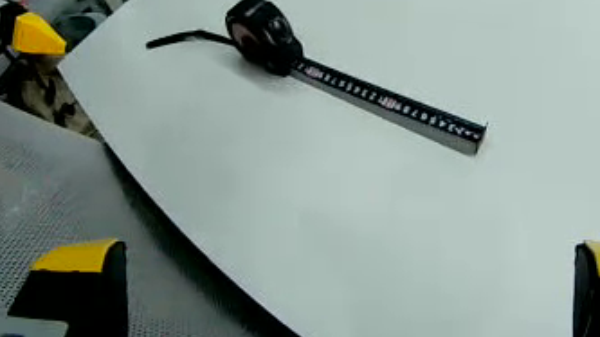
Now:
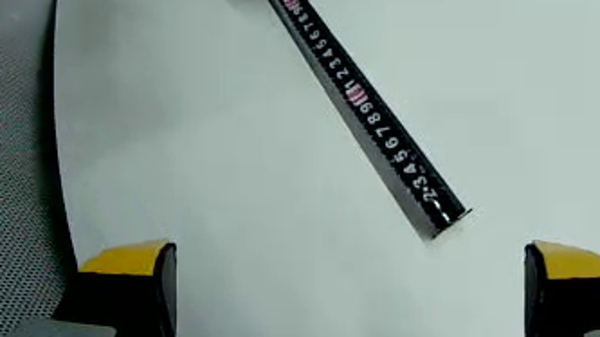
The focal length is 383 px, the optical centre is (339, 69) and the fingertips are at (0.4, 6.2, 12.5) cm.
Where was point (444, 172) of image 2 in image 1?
[460, 119]
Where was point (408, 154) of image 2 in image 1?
[436, 117]
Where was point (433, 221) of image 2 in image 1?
[472, 142]
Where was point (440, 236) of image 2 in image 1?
[479, 149]
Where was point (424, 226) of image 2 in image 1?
[468, 148]
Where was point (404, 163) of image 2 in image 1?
[437, 122]
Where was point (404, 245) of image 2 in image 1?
[458, 167]
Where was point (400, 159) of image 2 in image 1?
[434, 122]
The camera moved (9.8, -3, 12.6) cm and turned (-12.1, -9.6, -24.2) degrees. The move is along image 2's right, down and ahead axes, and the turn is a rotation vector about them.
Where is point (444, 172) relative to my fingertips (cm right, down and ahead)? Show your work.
Match in image 1: (460, 119)
Lens distortion: small
Without the rotation = (460, 119) rotated by (12.1, 9.6, 24.2) degrees = (514, 102)
Shift in x = 514 - 444 = 70 px
Pixels from centre = 514 - 339 = 175 px
Depth = (focal length · move right - pixels from centre · move ahead) / shift = (383 · 9.8 - 175 · 12.6) / 70 = (3753.4 - 2205) / 70 = 1548.4 / 70 = 22.1 cm
Right of the camera ≈ 6.4 cm
Down from the camera ≈ 6.3 cm
Offset = (right, down, depth) - fingertips = (6.4, 6.3, 22.1) - (0.4, 6.2, 12.5) = (6.0, 0.1, 9.6) cm
Would the fingertips close on that exact spot? no
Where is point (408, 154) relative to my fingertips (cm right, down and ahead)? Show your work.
Match in image 1: (436, 117)
Lens distortion: small
Without the rotation = (436, 117) rotated by (12.1, 9.6, 24.2) degrees = (491, 89)
Shift in x = 491 - 408 = 83 px
Pixels from centre = 491 - 339 = 152 px
Depth = (focal length · move right - pixels from centre · move ahead) / shift = (383 · 9.8 - 152 · 12.6) / 83 = (3753.4 - 1915.2) / 83 = 1838.2 / 83 = 22.1 cm
Right of the camera ≈ 4.1 cm
Down from the camera ≈ 5.0 cm
Offset = (right, down, depth) - fingertips = (4.1, 5.0, 22.1) - (0.4, 6.2, 12.5) = (3.7, -1.2, 9.6) cm
Would the fingertips close on that exact spot? no
